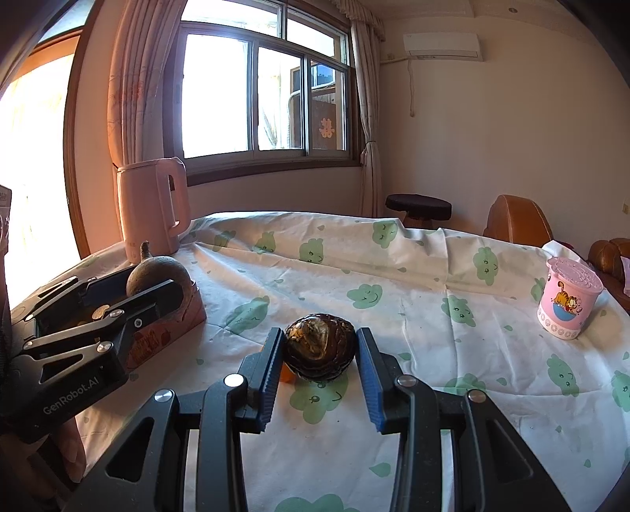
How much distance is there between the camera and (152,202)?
1.299 feet

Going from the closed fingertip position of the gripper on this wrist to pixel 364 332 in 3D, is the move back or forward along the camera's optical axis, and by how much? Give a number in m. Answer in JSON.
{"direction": "back", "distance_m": 0.021}

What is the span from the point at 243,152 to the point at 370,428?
5.095ft

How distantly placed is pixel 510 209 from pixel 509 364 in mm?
1200

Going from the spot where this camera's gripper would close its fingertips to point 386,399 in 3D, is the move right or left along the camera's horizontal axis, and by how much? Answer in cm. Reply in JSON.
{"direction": "right", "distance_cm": 2.1}

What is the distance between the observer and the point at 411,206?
1.830 meters

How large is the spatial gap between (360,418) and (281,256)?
12.34 inches

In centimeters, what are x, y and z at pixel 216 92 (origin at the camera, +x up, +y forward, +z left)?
(108.3, 107.3, 61.5)

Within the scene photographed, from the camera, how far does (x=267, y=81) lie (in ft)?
4.298

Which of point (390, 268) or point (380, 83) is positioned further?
point (380, 83)

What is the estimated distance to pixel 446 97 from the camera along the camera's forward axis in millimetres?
1641

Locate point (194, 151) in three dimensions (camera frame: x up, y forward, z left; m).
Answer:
(0.682, 1.129, 0.705)

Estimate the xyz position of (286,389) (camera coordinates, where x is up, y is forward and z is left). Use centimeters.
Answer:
(-9.8, 18.3, 2.6)

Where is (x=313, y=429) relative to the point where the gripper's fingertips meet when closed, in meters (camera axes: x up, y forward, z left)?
(-0.079, 0.020, 0.004)

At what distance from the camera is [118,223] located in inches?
32.57

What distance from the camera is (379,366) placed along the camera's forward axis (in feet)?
0.272

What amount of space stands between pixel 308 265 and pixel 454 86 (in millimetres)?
2499

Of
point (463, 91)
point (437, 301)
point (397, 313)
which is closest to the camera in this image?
point (397, 313)

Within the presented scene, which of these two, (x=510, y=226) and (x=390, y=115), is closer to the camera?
(x=510, y=226)

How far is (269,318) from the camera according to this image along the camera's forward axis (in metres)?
0.269

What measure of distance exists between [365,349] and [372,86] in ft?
8.217

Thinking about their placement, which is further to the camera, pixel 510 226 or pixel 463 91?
pixel 463 91

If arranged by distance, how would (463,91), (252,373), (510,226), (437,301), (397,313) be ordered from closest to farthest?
(252,373) < (397,313) < (437,301) < (510,226) < (463,91)

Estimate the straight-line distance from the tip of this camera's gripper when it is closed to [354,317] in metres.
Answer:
0.147

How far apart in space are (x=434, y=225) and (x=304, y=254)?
82.35 inches

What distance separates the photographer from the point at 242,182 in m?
1.348

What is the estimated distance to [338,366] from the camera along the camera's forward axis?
106 mm
